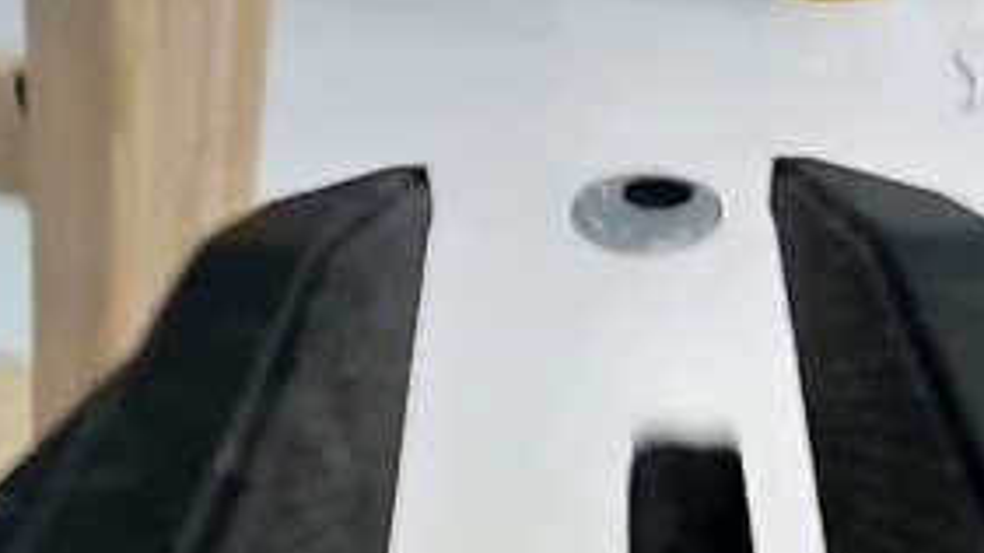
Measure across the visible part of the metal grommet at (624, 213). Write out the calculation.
Actual span ≈ 5.6 cm
Opposite edges: (572, 213), (719, 213)
Span in pixels = 719 - 572 = 147 px
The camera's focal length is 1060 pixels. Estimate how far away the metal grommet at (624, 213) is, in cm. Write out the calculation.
Distance from the camera = focal length × actual span / span in pixels = 1060 × 5.6 / 147 = 40.4 cm
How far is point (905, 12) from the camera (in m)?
0.592
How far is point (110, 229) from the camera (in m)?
0.160
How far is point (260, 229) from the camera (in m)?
0.078
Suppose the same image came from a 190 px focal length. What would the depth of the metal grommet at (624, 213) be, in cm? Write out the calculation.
Distance from the camera = focal length × actual span / span in pixels = 190 × 5.6 / 147 = 7.2 cm
